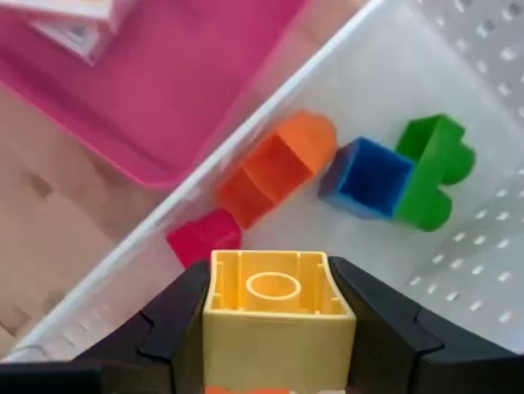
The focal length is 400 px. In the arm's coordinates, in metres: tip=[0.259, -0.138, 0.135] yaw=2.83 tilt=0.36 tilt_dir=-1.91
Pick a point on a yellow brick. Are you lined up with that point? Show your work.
Yellow brick: pixel (278, 301)
Going straight down, the gripper lands at: (275, 284)
Offset right in the image ≈ -0.001 m
Offset up in the image ≈ -0.001 m
Image right, in the arm's axes = (cos(yaw), sin(yaw)) = (cos(2.83), sin(2.83)) = (-0.952, 0.307)
Image up, in the arm's axes = (-sin(yaw), cos(yaw)) = (-0.307, -0.952)
Move = offset right × image right + offset up × image up = -0.001 × (-0.952, 0.307) + (-0.001) × (-0.307, -0.952) = (0.001, 0.001) m
Target = tip + move = (0.259, -0.138) + (0.001, 0.001) = (0.260, -0.137) m
Distance to move = √(0.001² + 0.001²) = 0.001 m
Lined up (within 0.02 m)? 0.001 < 0.02, so yes
